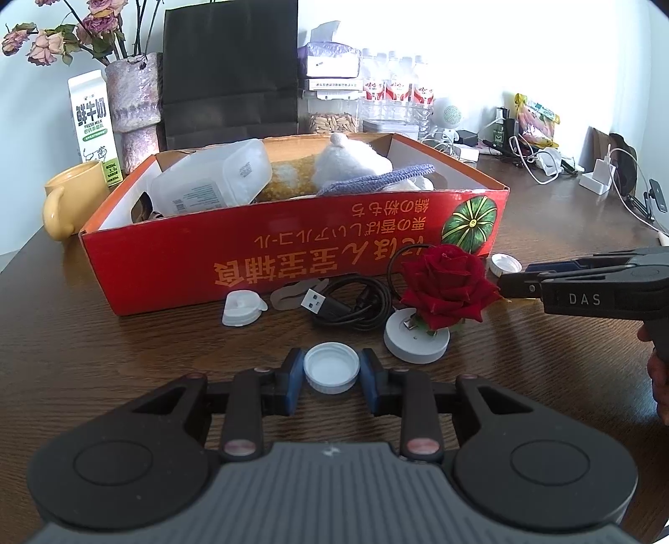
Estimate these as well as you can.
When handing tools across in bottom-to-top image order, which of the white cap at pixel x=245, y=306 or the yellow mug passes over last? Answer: The yellow mug.
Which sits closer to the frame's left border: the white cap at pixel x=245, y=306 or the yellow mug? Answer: The yellow mug.
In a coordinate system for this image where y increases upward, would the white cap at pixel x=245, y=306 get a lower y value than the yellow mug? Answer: Yes.
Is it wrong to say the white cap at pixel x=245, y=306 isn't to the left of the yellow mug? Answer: No.
